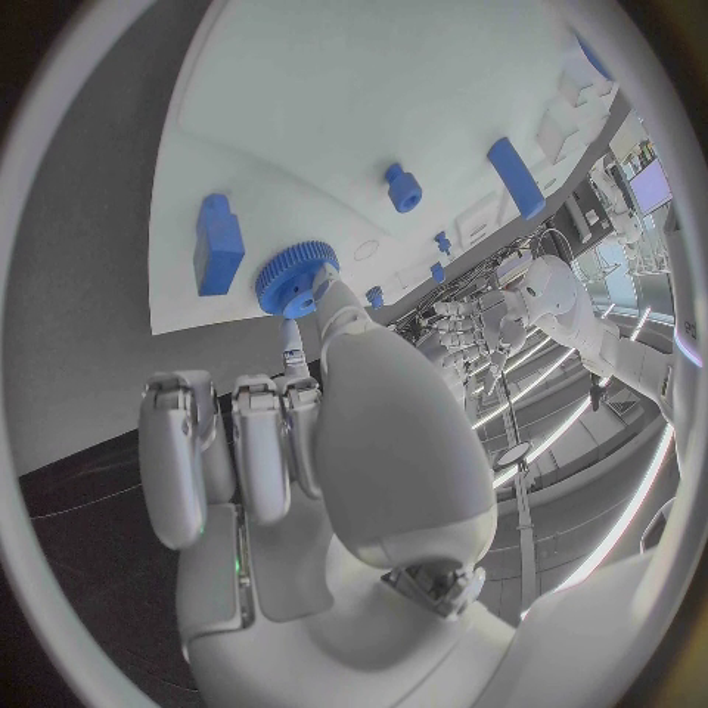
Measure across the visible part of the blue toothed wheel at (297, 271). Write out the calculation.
True size ≈ 5.0 cm
Edge pixels: (271, 314), (316, 241)
Size in pixels = √((316 - 271)² + (314 - 241)²) = 86 px
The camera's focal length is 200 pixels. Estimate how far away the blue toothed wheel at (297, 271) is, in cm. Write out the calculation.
Distance from the camera = focal length × true size / size in pixels = 200 × 5.0 / 86 = 11.6 cm
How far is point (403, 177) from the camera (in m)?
0.067
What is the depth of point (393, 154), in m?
0.063
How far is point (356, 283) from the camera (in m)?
0.206
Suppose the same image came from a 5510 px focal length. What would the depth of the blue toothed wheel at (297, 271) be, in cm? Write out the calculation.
Distance from the camera = focal length × true size / size in pixels = 5510 × 5.0 / 86 = 320.3 cm
